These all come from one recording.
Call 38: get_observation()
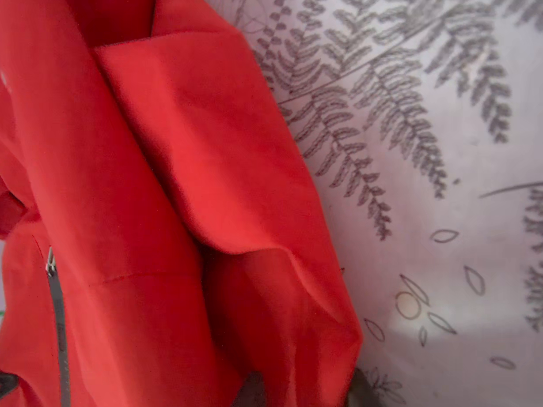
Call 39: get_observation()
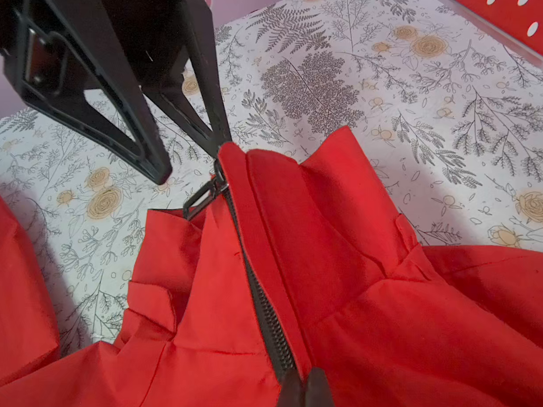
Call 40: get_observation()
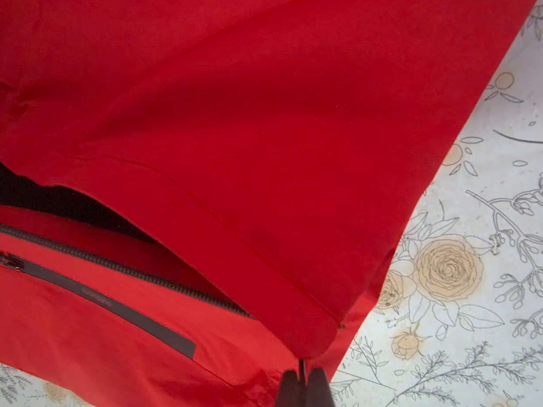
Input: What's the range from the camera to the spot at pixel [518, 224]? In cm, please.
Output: 15.5
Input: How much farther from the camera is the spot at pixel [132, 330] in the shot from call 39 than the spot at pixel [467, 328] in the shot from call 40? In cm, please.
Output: 5.7
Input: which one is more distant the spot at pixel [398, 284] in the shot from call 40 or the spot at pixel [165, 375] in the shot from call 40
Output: spot at pixel [165, 375] in the shot from call 40
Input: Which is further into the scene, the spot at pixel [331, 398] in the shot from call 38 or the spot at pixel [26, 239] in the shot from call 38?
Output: spot at pixel [26, 239] in the shot from call 38
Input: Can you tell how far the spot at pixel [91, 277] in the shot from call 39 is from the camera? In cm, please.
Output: 29.2
